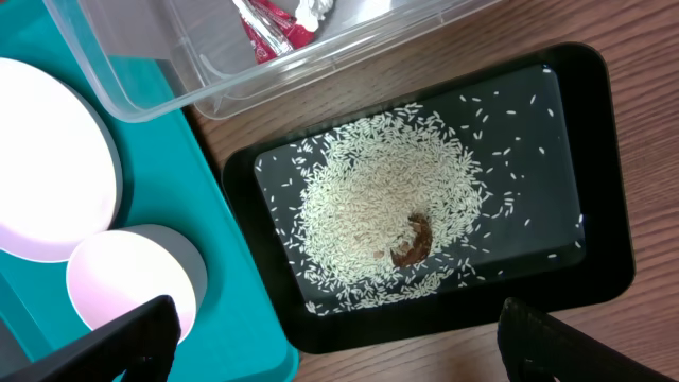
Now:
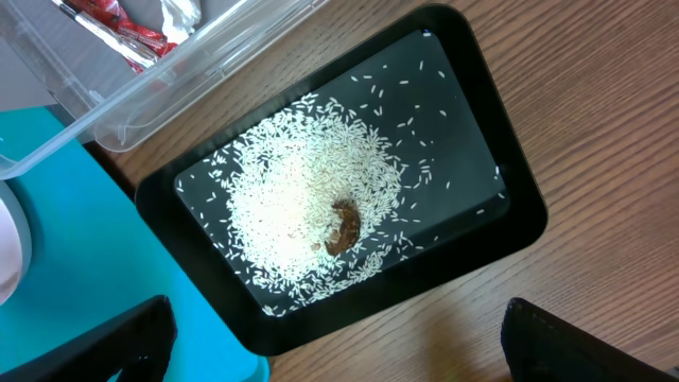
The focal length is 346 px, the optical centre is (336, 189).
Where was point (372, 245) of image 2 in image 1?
[435, 265]
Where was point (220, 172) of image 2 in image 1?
[303, 160]
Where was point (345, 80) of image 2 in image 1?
[453, 97]
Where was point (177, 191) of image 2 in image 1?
[255, 170]
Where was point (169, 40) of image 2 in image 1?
[297, 23]
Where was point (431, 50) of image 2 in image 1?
[546, 86]
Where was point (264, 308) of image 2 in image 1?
[308, 304]
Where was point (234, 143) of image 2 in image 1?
[326, 135]
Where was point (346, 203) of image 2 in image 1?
[422, 218]
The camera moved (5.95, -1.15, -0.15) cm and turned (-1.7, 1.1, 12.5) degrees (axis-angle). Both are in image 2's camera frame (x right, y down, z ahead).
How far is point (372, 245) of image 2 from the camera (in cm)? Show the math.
In image 1: (435, 265)
Lens distortion: small
With the camera's turn undone = (435, 265) rotated by (1.7, -1.1, -12.5) degrees = (440, 232)
Shift in x = 440 - 372 = 68 px
Pixels from centre = 440 - 336 = 104 px
Depth = (focal length · move right - pixels from centre · move ahead) / shift = (346 · 5.95 - 104 · (-0.15)) / 68 = (2058.7 - (-15.6)) / 68 = 2074.3 / 68 = 30.5 cm
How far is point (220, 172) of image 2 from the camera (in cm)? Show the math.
In image 1: (303, 160)
Lens distortion: small
With the camera's turn undone = (303, 160) rotated by (1.7, -1.1, -12.5) degrees = (290, 158)
Shift in x = 290 - 220 = 70 px
Pixels from centre = 290 - 336 = -46 px
Depth = (focal length · move right - pixels from centre · move ahead) / shift = (346 · 5.95 - (-46) · (-0.15)) / 70 = (2058.7 - 6.9) / 70 = 2051.8 / 70 = 29.3 cm
